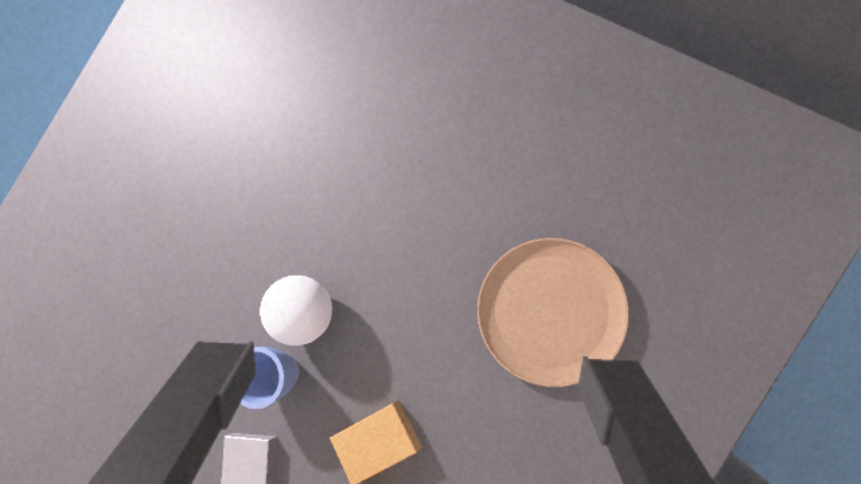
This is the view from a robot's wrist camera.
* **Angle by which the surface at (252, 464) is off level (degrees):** 0
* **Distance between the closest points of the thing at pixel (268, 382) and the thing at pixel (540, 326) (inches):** 7
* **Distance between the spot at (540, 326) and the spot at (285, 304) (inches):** 9
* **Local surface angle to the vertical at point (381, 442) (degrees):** 90
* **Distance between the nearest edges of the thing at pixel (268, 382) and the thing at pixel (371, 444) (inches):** 2
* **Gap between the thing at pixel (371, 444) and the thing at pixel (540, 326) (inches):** 4
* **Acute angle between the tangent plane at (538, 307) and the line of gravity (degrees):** 90
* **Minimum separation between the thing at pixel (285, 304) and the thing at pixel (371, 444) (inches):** 3
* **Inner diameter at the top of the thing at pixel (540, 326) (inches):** 5
